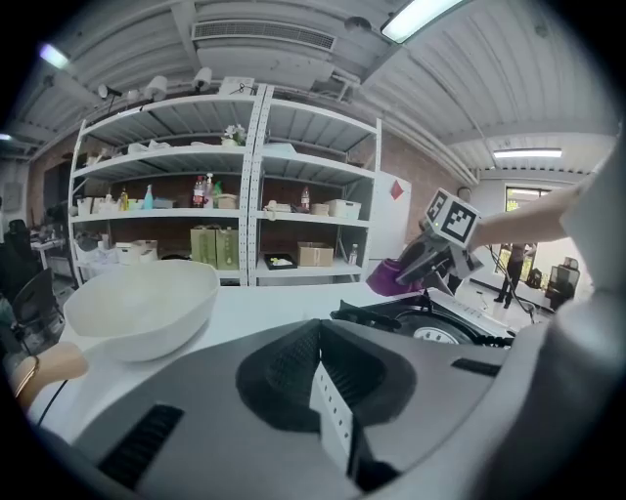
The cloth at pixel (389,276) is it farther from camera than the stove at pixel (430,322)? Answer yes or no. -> yes
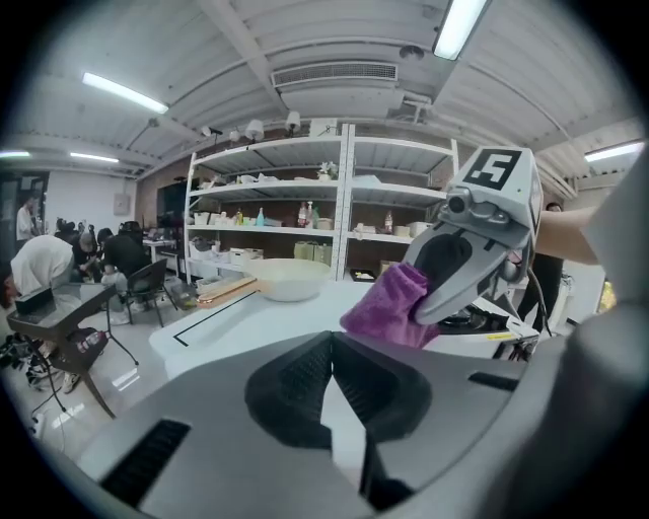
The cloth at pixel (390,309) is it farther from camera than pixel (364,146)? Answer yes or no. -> no
